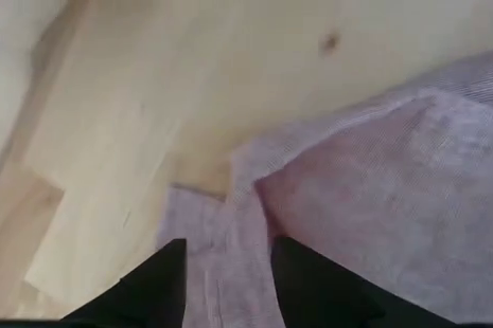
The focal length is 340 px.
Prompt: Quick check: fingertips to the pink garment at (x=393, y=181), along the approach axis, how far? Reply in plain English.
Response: Approximately 3.4 inches.

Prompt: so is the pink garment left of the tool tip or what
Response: No.

